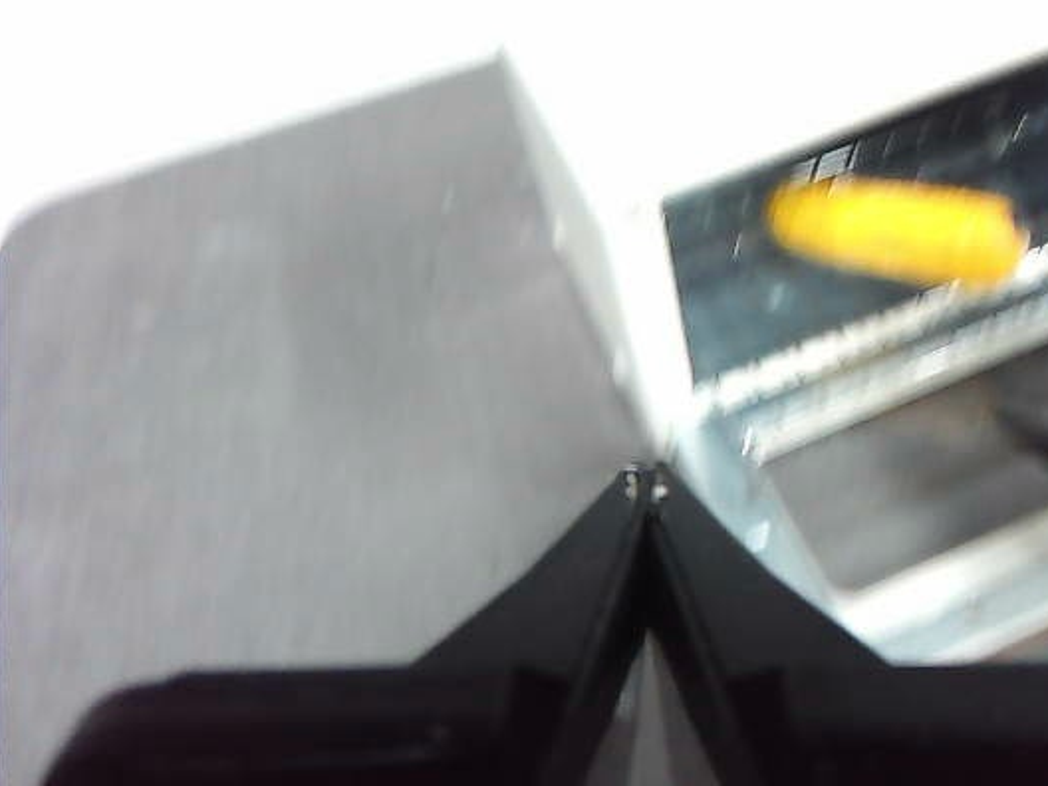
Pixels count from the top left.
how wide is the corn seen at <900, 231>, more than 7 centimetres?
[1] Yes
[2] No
[2]
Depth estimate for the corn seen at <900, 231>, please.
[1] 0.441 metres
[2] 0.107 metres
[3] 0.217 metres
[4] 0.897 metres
[1]
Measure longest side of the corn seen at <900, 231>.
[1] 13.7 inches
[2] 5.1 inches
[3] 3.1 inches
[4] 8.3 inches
[2]
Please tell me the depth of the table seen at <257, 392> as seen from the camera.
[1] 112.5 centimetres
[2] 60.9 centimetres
[2]
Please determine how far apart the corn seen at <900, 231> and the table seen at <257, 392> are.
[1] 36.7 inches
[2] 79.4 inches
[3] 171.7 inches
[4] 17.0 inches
[4]
